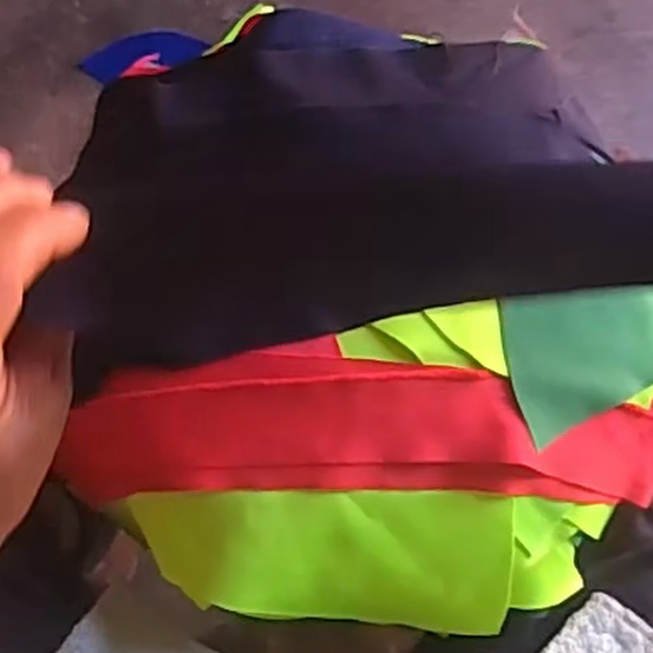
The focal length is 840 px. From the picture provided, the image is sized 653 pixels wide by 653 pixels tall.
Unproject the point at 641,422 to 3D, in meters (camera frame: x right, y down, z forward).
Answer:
(0.166, 0.050, 0.466)

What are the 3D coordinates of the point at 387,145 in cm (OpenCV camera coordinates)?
(3.2, -9.5, 44.4)

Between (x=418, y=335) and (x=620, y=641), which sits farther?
(x=620, y=641)

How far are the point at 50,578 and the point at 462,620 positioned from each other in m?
0.384

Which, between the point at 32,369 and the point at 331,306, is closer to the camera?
the point at 32,369

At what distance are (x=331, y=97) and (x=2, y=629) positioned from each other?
0.506 meters

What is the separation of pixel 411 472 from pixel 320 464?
0.148ft

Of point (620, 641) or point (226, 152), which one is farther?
point (620, 641)

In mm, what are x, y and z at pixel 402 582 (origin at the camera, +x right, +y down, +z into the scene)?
(37, 129, 434)

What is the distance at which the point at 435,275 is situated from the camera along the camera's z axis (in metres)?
0.439

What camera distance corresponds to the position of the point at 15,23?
100.5 cm

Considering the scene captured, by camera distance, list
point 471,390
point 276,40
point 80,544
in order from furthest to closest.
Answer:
point 80,544, point 276,40, point 471,390

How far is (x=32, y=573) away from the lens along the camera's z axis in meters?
0.684

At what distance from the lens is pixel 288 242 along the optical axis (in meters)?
0.433

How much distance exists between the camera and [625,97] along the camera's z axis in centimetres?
112.4

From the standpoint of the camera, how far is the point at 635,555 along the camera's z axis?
1.741 feet

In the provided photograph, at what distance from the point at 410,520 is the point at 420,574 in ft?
0.108

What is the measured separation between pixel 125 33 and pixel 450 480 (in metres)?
0.795

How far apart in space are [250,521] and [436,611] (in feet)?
0.378

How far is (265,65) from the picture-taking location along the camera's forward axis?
0.469 meters

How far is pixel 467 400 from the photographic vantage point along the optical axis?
42.2 cm

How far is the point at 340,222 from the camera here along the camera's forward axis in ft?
1.432

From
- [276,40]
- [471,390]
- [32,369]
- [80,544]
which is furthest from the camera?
[80,544]
